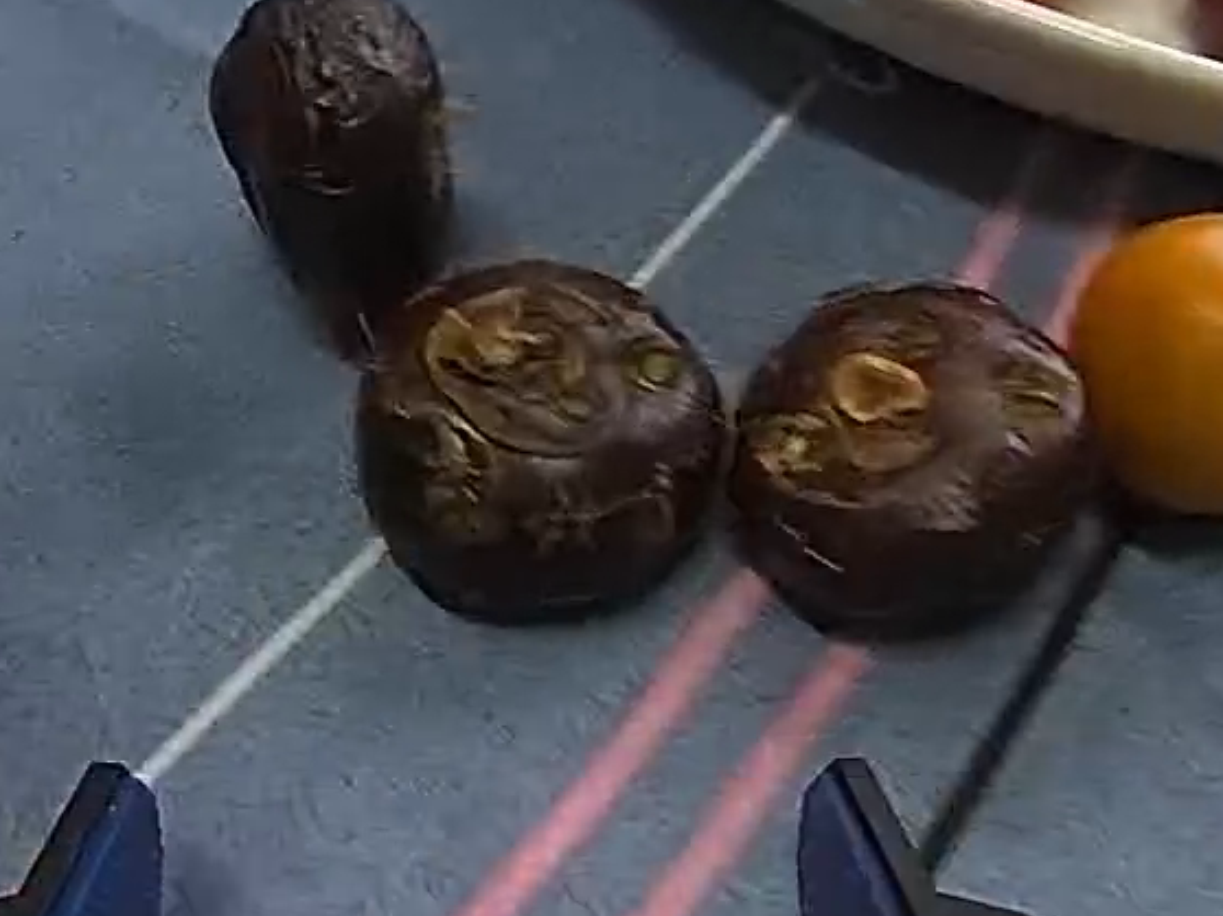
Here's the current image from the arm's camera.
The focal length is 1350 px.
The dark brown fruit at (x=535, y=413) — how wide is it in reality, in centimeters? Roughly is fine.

Something like 4 cm.

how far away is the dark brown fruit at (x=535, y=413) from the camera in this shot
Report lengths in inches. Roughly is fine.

Estimated at 6 in.

